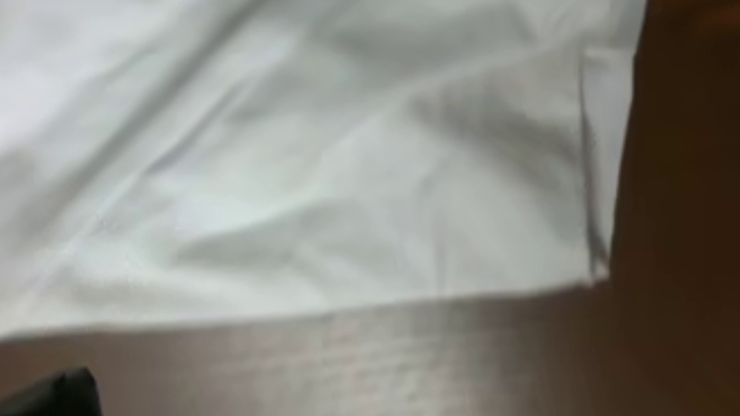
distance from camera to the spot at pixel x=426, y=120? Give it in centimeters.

17.6 cm

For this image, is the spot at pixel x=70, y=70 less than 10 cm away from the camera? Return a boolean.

false

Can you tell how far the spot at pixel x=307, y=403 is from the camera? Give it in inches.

8.6 in

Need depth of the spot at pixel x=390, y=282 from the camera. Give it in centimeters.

19.9 cm

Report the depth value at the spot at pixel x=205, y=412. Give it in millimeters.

221 mm

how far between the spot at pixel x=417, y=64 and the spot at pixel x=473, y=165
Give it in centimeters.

2.9 cm

